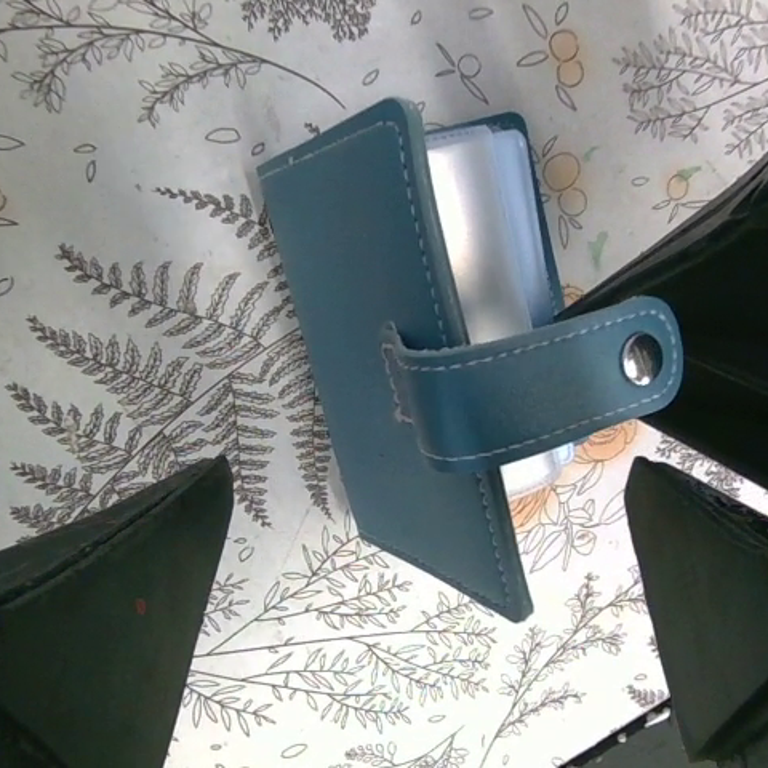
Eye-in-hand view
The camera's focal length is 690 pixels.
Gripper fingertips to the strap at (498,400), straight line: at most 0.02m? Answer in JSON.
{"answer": false}
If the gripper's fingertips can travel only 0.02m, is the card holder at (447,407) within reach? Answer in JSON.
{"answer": false}
